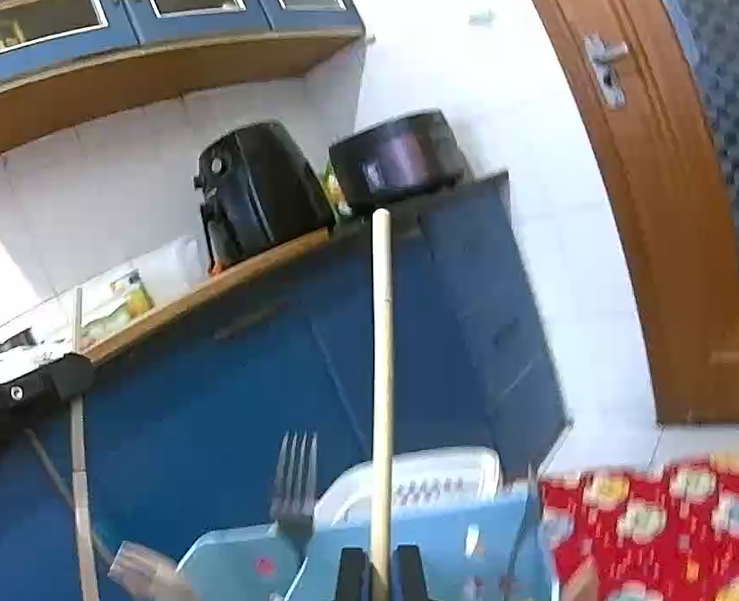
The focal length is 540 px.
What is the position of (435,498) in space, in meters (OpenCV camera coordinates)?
(0.051, 0.149, 0.384)

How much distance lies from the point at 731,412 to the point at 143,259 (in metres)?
1.544

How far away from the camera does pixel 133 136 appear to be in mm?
1249

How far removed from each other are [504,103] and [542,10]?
0.941ft

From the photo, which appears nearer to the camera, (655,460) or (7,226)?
(7,226)

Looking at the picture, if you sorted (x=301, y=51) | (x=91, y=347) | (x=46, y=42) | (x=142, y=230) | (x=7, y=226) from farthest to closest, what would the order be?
1. (x=301, y=51)
2. (x=142, y=230)
3. (x=7, y=226)
4. (x=46, y=42)
5. (x=91, y=347)

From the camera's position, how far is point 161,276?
1230mm

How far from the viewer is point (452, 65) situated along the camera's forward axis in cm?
138.3

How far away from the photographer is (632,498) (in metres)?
0.366

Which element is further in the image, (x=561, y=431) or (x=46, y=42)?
(x=561, y=431)

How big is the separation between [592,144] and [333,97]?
828mm

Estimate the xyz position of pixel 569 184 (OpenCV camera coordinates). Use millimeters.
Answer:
(513, -322, 1316)

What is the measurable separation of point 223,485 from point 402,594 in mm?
706

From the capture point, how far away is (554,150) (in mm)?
1308

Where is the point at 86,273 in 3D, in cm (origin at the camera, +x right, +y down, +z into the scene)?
(-64.3, -9.1, 111.1)

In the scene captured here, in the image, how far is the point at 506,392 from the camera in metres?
1.310

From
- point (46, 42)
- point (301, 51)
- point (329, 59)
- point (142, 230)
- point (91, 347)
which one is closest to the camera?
point (91, 347)

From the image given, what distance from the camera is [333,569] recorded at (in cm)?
25.1

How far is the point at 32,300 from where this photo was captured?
1.012 m

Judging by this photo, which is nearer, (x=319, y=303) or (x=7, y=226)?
(x=319, y=303)

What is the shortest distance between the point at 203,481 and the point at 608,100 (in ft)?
3.885

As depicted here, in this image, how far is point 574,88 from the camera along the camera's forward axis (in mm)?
1183

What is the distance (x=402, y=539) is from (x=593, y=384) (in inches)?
55.28
